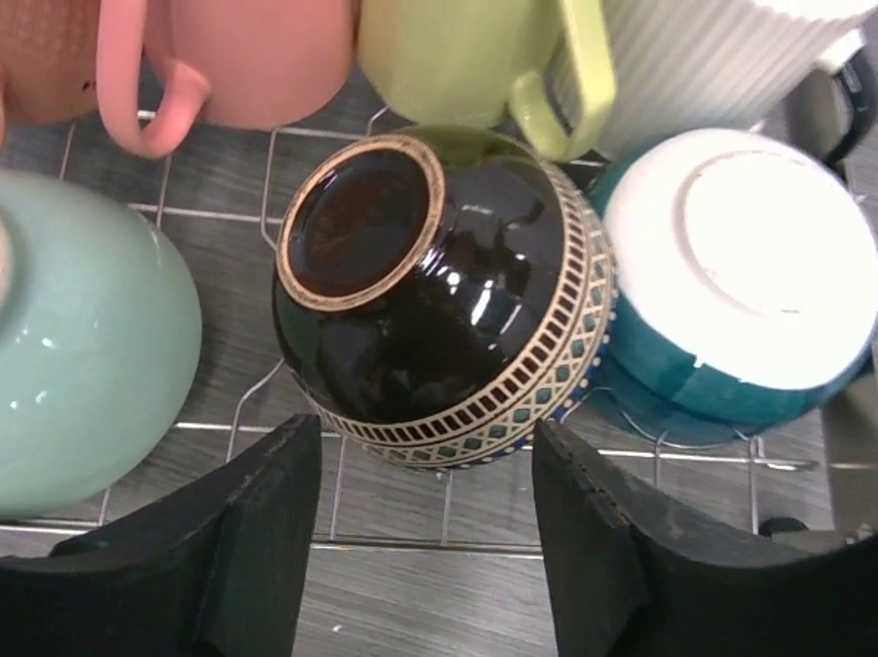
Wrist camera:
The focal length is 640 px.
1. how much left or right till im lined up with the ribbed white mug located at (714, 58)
Around 9.0 centimeters right.
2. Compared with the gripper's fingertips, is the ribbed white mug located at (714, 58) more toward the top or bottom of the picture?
The ribbed white mug located at (714, 58) is closer to the top edge than the gripper's fingertips.
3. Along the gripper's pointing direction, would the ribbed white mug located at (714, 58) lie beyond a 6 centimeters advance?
Yes
